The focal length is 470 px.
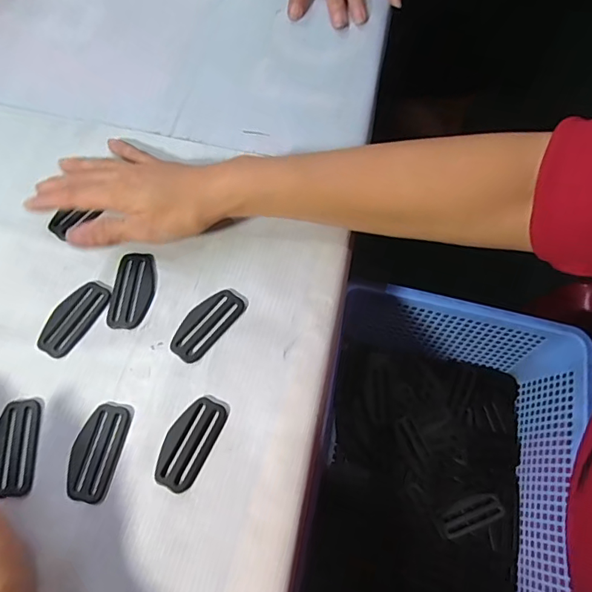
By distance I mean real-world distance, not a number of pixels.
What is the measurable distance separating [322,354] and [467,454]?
0.22m

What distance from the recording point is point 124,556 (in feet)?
0.93

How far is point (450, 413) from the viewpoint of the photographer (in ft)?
1.54

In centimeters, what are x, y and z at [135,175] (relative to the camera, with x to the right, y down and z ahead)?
(-11.6, -8.7, 34.3)

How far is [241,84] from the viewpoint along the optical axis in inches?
17.15

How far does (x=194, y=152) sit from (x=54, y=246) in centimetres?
13.6

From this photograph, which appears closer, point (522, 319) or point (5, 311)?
point (5, 311)

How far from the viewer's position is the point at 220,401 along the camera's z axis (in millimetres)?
318

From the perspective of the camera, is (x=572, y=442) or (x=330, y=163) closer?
(x=330, y=163)

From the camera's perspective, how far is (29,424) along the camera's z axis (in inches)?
12.31

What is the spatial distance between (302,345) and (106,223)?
0.16m

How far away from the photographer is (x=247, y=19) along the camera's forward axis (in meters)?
0.47

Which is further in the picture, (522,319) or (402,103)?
(402,103)

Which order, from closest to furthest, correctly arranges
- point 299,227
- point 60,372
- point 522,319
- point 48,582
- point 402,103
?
point 48,582, point 60,372, point 299,227, point 522,319, point 402,103

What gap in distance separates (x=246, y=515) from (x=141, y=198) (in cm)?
21.9

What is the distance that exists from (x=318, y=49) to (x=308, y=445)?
0.36 m

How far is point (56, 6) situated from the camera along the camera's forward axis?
451 mm

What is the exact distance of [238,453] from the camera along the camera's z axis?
30.5 cm

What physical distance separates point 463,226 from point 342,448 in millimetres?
251

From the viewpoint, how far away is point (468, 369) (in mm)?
496

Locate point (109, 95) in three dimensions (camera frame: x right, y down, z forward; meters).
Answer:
(-0.166, -0.178, 0.421)

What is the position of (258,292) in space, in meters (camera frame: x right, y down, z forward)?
(-0.028, -0.002, 0.352)

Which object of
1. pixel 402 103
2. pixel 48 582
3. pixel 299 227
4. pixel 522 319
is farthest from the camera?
pixel 402 103
